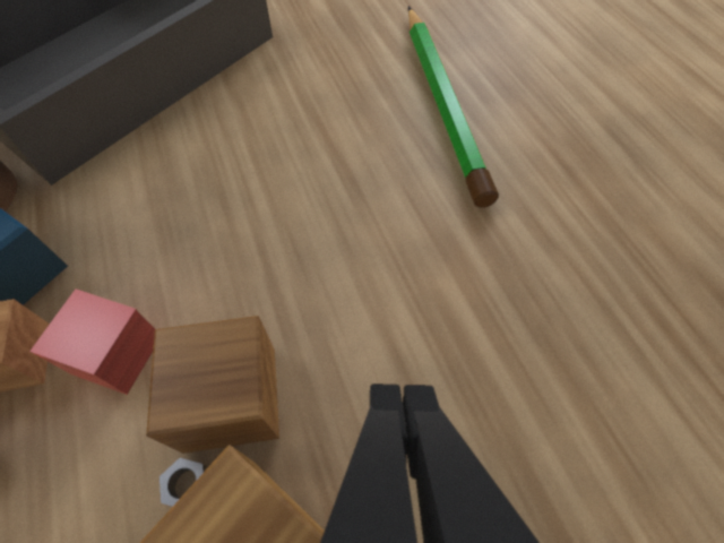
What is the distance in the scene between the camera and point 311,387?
159 millimetres

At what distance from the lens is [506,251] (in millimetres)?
187

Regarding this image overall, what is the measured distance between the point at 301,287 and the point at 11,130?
129 mm

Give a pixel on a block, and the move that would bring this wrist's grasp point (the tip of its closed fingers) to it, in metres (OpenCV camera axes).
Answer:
(97, 341), offset (-0.094, -0.017, 0.007)

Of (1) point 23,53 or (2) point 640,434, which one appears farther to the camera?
(1) point 23,53

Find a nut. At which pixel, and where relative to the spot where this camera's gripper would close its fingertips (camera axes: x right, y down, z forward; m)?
(173, 476), offset (-0.069, 0.024, 0.004)

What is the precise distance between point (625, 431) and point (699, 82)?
0.196 metres

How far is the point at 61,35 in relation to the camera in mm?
256

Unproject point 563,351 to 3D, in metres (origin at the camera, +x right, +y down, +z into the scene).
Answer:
(0.073, 0.029, 0.166)

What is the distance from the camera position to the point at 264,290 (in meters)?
0.179

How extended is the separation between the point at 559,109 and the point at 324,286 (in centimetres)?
15.1

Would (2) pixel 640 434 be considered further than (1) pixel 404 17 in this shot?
No

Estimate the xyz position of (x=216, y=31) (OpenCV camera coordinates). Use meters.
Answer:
(-0.072, -0.119, 0.228)

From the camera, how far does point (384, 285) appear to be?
7.07 inches

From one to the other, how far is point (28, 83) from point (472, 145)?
0.225m

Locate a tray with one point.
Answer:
(113, 78)

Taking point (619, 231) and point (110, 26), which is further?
point (110, 26)

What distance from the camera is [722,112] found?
22.8 centimetres

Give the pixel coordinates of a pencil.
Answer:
(453, 117)

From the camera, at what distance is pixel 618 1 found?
27.7 centimetres

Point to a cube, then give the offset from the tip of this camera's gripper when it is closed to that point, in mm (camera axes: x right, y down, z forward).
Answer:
(213, 386), offset (-53, -7, -8)

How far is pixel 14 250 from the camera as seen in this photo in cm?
16.0
